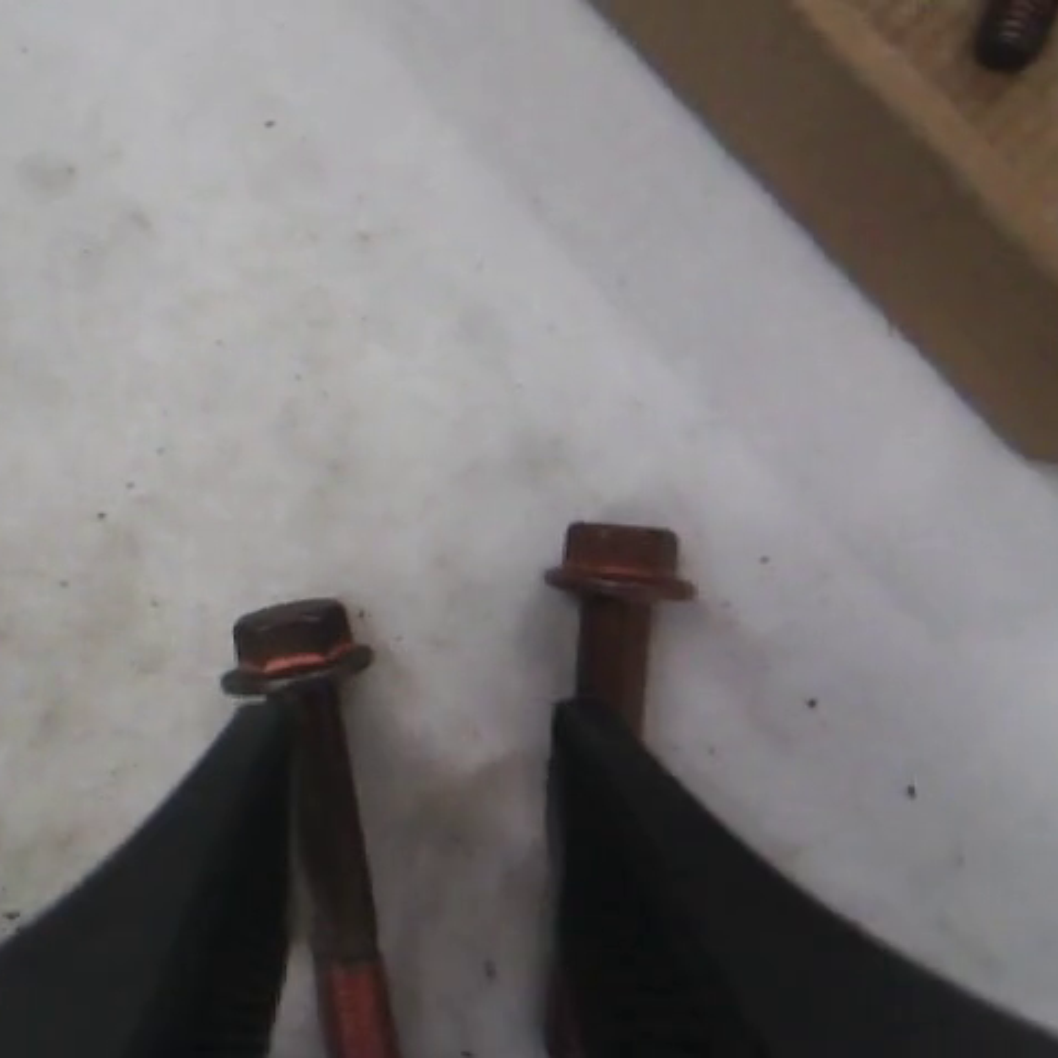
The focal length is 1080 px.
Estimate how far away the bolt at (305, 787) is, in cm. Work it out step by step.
Actual size: about 5.7 cm
Opposite edges: (293, 603), (320, 1016)
Size in the image = sqrt((320 - 293)^2 + (1016 - 603)^2) = 414 px
Distance = focal length * actual size / size in the image = 1080 * 5.7 / 414 = 14.9 cm
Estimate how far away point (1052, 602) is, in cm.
16.2
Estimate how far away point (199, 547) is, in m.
0.15
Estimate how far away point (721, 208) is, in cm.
16.4
